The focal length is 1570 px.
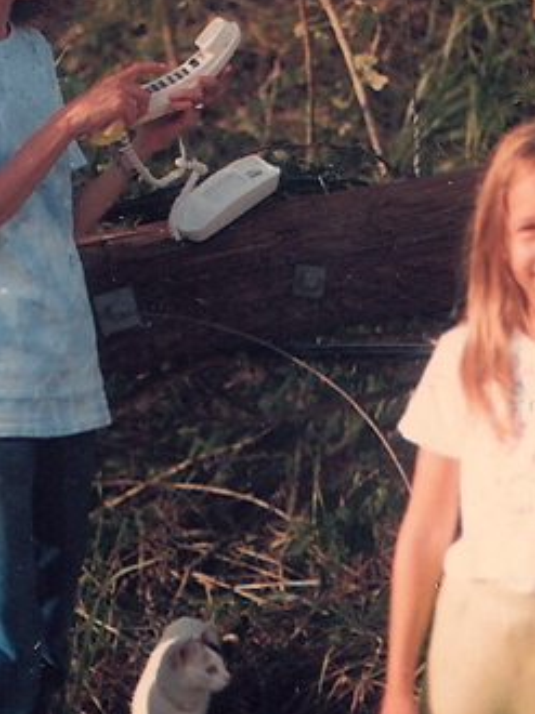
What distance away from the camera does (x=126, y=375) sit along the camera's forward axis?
128 inches

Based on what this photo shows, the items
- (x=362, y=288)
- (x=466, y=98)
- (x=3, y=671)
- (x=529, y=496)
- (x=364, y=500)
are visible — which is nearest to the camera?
(x=529, y=496)

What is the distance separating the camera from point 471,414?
2.13 metres

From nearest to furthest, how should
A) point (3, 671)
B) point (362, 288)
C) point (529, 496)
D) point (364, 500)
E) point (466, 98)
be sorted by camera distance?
1. point (529, 496)
2. point (3, 671)
3. point (362, 288)
4. point (364, 500)
5. point (466, 98)

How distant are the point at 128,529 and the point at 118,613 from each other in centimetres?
30

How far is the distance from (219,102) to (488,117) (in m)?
0.84

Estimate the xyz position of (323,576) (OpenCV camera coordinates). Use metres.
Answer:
(0.13, 0.49, 3.53)

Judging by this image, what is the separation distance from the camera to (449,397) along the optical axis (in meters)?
2.15

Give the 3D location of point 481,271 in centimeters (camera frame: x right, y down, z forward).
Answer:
(30, -12, 218)

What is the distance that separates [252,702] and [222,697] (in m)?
0.06

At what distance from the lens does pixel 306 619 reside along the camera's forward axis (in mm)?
3437

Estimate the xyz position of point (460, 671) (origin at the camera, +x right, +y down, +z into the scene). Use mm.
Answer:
(258, 422, 2116)

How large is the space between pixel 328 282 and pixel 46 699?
99 cm

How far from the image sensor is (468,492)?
6.99ft

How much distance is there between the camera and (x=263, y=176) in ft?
9.95

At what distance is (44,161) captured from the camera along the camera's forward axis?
2.35 meters

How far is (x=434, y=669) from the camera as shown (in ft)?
7.09

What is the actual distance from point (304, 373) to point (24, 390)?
61.1 inches

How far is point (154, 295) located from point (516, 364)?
109 centimetres

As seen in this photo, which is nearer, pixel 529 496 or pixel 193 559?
pixel 529 496

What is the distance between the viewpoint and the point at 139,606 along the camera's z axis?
365cm

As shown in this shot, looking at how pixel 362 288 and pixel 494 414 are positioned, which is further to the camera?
pixel 362 288

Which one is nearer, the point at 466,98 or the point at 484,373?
the point at 484,373
